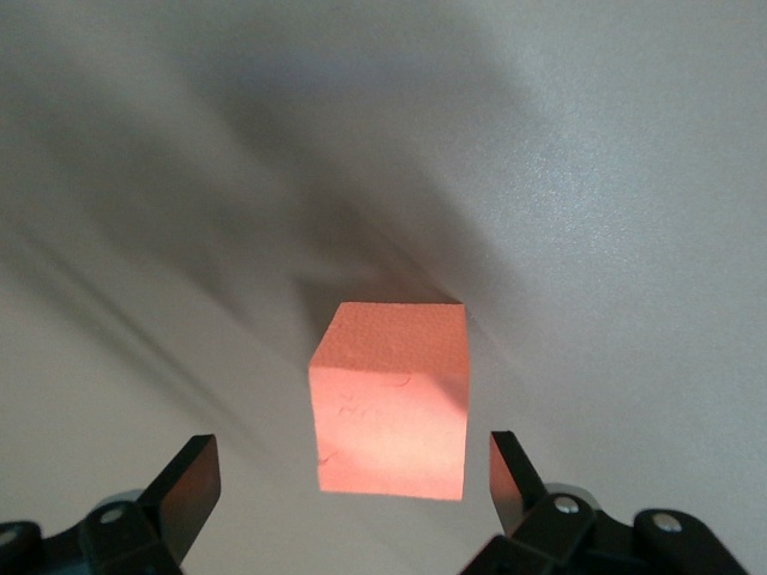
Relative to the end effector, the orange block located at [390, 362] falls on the right.
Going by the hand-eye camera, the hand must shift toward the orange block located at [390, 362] up.
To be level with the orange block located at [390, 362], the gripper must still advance 0.6 inches.
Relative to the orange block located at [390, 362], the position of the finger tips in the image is lower.
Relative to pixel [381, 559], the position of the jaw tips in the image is higher.
